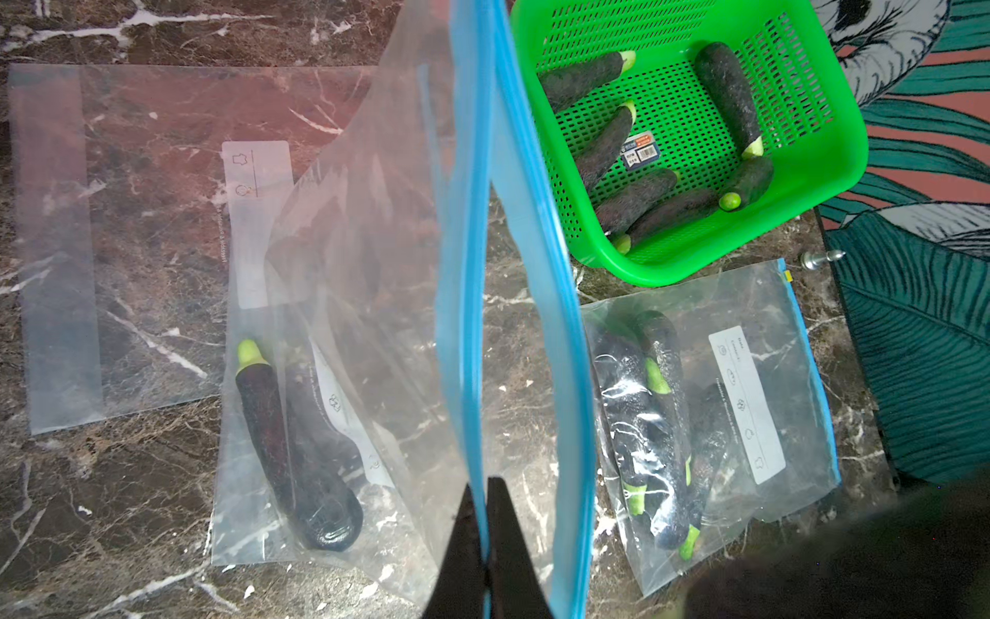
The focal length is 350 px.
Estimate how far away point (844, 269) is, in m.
0.530
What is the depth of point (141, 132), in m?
0.287
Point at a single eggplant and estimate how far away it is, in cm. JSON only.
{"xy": [299, 455], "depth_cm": 27.4}
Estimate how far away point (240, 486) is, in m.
0.271
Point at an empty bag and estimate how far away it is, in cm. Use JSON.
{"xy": [134, 241], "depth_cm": 27.5}
